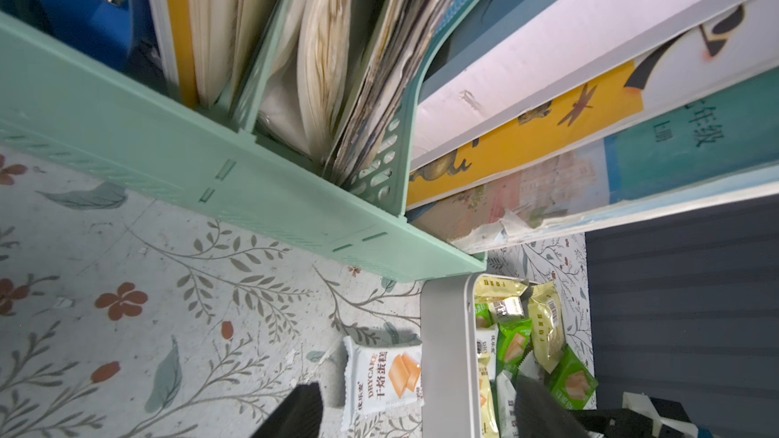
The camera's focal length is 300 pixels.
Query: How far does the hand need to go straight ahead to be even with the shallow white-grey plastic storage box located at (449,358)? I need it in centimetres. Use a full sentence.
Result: Measured along the approach axis, the fingertips are short of the shallow white-grey plastic storage box located at (449,358) by 11.5 cm.
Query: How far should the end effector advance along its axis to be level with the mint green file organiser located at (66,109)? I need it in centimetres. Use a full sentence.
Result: Counting only the direction the gripper points, the mint green file organiser located at (66,109) is ahead of the jaw tips by 4.7 cm.
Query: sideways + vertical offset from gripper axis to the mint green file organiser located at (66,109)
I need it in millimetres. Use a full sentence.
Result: The alignment correction needed for the mint green file organiser located at (66,109) in the end effector's frame is 119 mm left and 75 mm up.
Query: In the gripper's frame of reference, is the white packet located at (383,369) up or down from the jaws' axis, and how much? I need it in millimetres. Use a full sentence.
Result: The TCP, moving up or down in the gripper's frame to center on the white packet located at (383,369), needs to go 100 mm down.
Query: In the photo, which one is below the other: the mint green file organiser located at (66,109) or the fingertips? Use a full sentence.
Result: The fingertips appear below the mint green file organiser located at (66,109) in the photo.
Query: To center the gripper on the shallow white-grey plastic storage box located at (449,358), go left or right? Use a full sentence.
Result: To reach the shallow white-grey plastic storage box located at (449,358), the hand has to go right.
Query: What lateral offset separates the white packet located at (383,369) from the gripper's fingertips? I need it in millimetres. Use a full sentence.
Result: The left-right offset of the white packet located at (383,369) with respect to the end effector is 22 mm left.
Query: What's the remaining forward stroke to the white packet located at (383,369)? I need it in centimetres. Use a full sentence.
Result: Moving straight along its axis, the tool tip reaches the level of the white packet located at (383,369) after 9.1 cm.
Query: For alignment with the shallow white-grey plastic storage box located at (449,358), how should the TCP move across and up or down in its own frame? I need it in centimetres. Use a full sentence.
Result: The alignment correction needed for the shallow white-grey plastic storage box located at (449,358) in the gripper's own frame is 2.9 cm right and 11.7 cm down.
